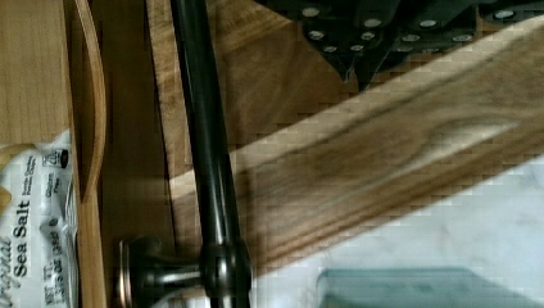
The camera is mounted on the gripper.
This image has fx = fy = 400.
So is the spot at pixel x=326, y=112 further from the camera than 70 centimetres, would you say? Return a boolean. False
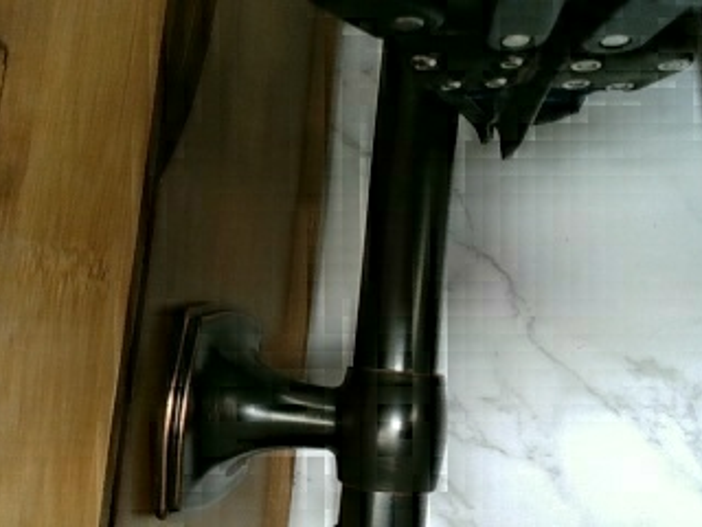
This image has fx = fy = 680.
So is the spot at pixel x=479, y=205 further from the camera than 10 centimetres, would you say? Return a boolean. True
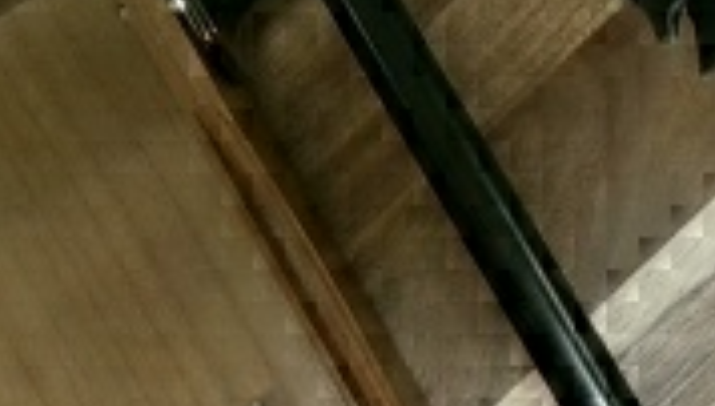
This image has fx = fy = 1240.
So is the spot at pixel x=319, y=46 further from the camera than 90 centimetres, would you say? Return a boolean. False
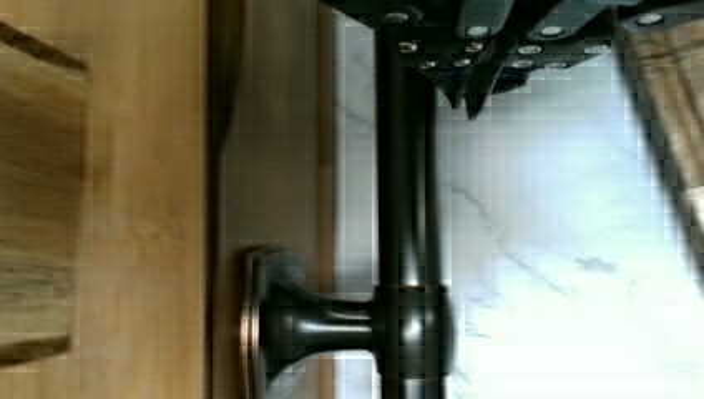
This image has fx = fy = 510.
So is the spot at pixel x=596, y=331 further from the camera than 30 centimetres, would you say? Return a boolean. False
